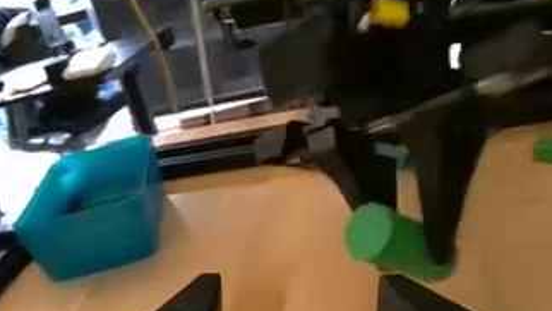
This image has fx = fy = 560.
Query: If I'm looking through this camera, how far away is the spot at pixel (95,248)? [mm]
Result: 498
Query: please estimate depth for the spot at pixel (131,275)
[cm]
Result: 49.2
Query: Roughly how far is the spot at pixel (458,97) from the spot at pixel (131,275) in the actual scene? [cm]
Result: 33.6
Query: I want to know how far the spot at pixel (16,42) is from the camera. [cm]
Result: 285.5
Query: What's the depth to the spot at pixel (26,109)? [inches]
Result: 115.2
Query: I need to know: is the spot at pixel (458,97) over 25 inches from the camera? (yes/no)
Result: No
